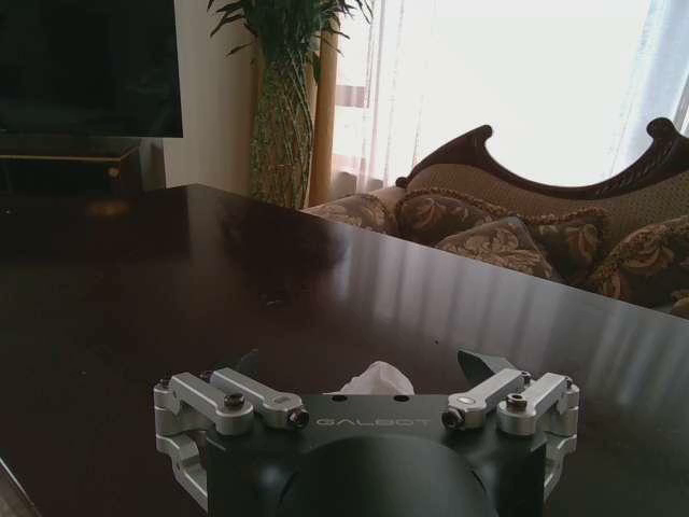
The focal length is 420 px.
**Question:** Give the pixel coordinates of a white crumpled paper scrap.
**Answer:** (377, 379)

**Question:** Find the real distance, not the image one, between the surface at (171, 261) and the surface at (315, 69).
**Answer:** 1.88 m.

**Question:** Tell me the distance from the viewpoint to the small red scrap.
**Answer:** Small red scrap not found.

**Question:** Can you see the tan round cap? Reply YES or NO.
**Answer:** NO.

